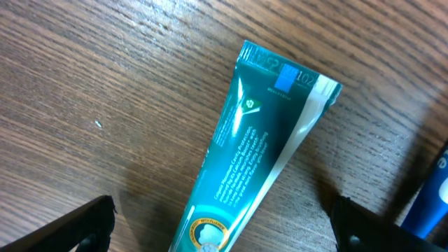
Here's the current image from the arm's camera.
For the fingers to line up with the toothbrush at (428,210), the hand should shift 7.6 cm right.
